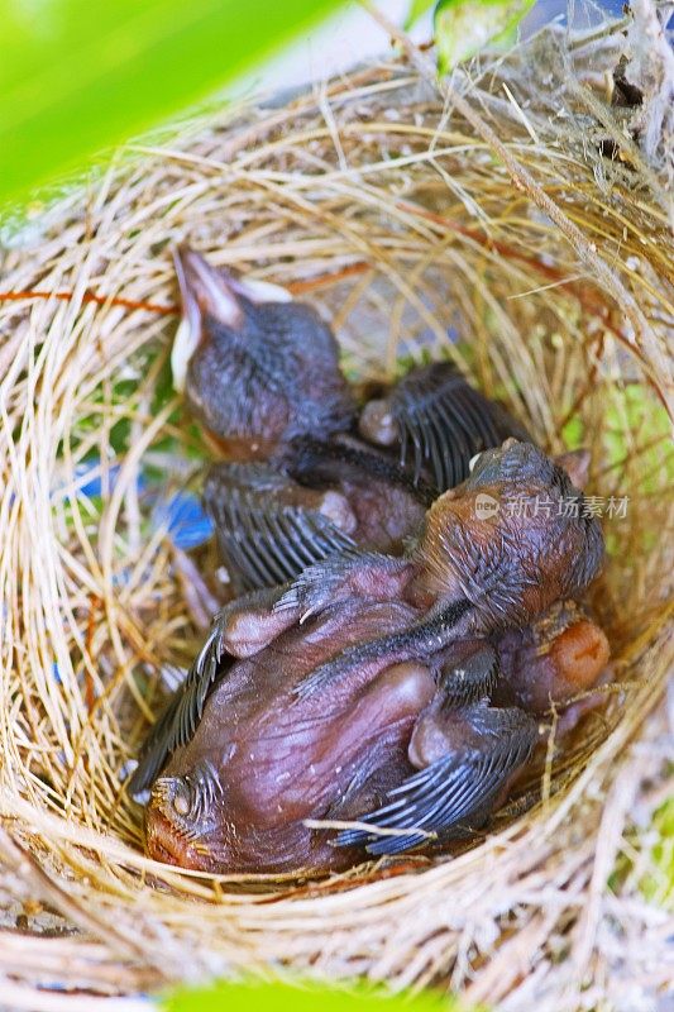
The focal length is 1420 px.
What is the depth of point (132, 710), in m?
0.166
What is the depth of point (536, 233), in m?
0.159
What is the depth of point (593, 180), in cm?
14.2
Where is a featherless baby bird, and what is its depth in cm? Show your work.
Location: (381, 686)
Edge pixels: (157, 857), (597, 523)
Size in pixels = sqrt((597 - 157)**2 + (857 - 523)**2) = 552 px
Actual size ~ 5.5 cm
Depth = focal length * actual size / size in pixels = 1420 * 5.5 / 552 = 14.1 cm
